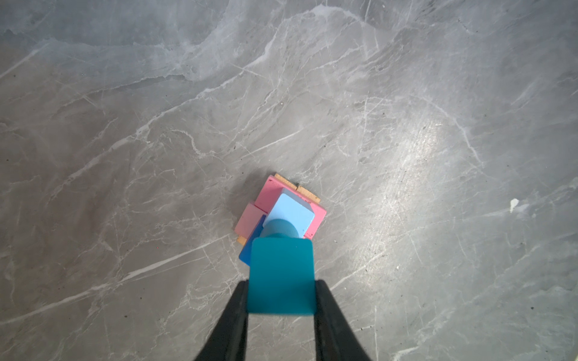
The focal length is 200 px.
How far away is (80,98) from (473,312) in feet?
1.522

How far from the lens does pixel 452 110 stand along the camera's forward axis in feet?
0.650

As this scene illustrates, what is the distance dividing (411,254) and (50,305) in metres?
0.408

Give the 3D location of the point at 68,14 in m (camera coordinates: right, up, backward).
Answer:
(-0.218, 0.156, -0.206)

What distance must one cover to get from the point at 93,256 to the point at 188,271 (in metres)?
0.109

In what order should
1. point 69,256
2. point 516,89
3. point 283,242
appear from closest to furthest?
1. point 283,242
2. point 516,89
3. point 69,256

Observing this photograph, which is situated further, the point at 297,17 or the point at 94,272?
the point at 94,272

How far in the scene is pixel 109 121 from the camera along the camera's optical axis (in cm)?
21.3

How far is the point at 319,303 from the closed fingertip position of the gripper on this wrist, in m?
0.022

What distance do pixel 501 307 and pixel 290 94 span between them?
301mm

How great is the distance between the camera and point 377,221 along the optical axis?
0.687ft

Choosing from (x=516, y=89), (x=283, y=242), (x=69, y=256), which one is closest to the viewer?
(x=283, y=242)

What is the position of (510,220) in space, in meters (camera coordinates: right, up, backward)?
(0.231, -0.041, -0.204)

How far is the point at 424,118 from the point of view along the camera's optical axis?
200mm

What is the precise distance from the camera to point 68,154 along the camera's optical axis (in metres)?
0.218

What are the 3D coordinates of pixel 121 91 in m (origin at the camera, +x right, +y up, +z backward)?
(-0.166, 0.083, -0.210)

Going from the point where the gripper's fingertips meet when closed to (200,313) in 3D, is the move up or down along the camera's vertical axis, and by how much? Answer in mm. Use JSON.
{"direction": "down", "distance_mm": 92}

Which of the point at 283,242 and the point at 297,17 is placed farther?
the point at 297,17

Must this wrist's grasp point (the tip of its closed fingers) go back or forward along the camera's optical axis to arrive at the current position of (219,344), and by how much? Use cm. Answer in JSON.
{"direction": "back", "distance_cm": 3.3}

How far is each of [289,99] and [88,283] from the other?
29.4 centimetres

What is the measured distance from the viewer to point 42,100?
214 millimetres

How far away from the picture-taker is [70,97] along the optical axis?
21.3cm

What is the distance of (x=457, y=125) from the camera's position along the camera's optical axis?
0.199 m

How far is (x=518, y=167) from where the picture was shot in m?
0.200

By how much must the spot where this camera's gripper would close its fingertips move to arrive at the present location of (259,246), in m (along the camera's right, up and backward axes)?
(-0.010, 0.020, -0.003)

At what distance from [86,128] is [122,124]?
0.133ft
